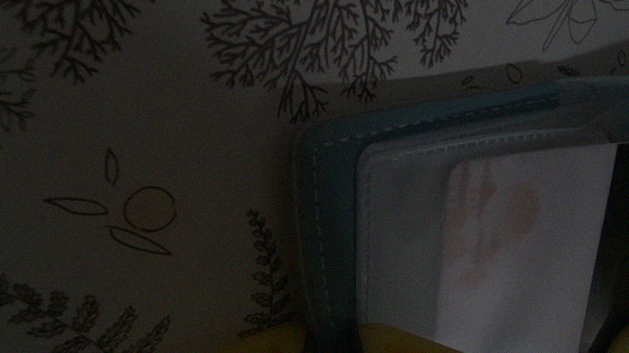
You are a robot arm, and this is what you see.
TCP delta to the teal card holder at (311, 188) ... Left by 0.4cm; up by 3.3cm; forward by 0.1cm.
